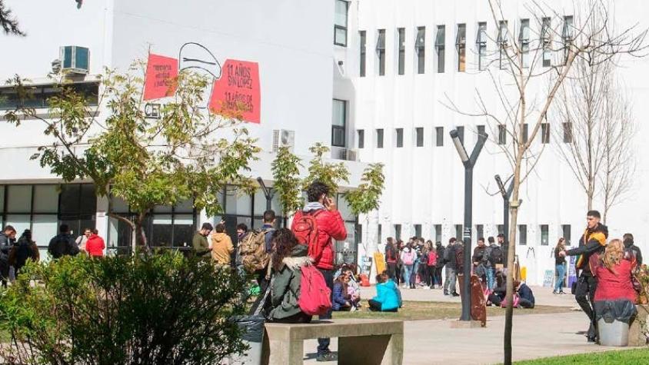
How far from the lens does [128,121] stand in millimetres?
25719

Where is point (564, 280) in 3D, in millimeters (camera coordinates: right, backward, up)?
(9074, -50125, -3717)

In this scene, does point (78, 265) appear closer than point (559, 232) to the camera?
Yes

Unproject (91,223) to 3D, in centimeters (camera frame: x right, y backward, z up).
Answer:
(-767, -4378, -134)

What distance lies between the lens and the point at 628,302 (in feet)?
56.8

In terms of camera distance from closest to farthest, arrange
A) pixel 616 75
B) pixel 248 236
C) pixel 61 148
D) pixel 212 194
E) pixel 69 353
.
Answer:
pixel 69 353 < pixel 248 236 < pixel 212 194 < pixel 61 148 < pixel 616 75

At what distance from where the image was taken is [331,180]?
3784 cm

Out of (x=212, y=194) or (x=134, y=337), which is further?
(x=212, y=194)

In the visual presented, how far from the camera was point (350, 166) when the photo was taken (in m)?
49.2

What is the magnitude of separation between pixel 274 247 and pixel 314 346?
16.2 ft

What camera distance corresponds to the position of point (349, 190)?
4478 cm

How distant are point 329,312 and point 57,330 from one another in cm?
472

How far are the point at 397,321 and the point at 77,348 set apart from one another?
447 centimetres

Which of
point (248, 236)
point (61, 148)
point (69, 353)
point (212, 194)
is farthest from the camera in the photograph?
point (61, 148)

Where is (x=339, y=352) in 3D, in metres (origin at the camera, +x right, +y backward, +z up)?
(0.14, -12.46, -1.60)

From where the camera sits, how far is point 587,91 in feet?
155

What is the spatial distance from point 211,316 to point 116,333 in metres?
0.69

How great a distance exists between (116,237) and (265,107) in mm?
7273

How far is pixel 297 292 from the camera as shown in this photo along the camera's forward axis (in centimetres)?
1146

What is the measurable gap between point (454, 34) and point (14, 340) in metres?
49.0

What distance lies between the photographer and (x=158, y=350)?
28.3ft

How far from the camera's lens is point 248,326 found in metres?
10.7

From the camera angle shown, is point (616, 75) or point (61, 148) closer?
point (61, 148)
